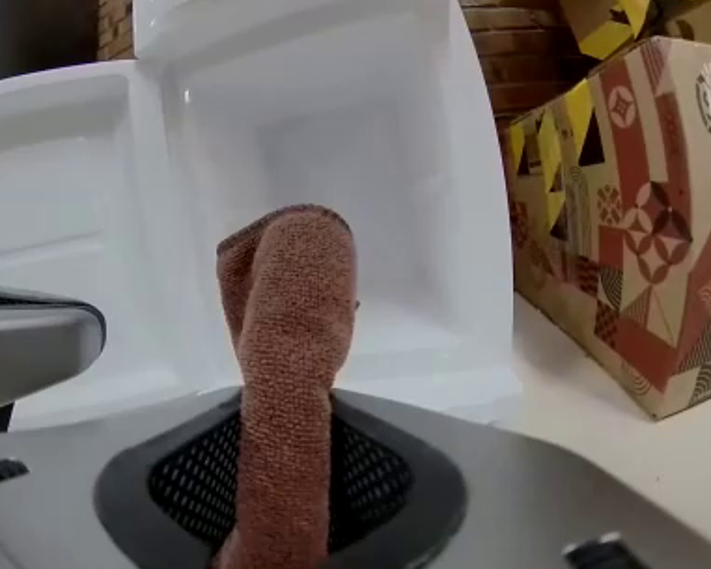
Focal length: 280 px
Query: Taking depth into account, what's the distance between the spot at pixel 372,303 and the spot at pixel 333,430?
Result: The direct distance between the spot at pixel 372,303 and the spot at pixel 333,430 works out to 325 millimetres.
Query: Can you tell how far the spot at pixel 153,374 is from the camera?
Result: The spot at pixel 153,374 sits 255 millimetres from the camera.
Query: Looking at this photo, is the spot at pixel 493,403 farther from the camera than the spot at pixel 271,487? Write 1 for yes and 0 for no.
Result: 1
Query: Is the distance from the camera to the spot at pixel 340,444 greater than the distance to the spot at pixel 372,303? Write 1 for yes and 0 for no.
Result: 0
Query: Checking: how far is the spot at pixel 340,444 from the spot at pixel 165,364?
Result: The actual distance between the spot at pixel 340,444 and the spot at pixel 165,364 is close to 263 millimetres.
